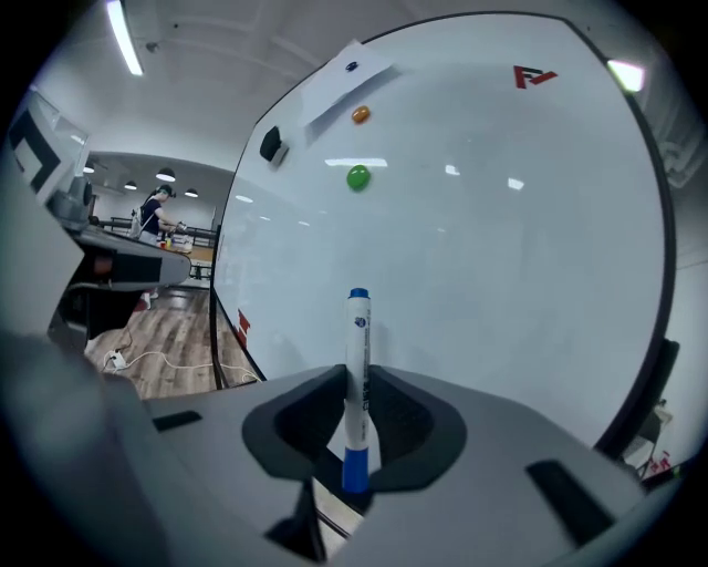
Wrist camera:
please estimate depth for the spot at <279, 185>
about 32 centimetres

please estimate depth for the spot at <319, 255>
about 23 centimetres

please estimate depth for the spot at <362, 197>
about 19 centimetres

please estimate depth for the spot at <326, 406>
about 8 centimetres

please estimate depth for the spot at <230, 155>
about 196 centimetres

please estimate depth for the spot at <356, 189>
about 19 centimetres

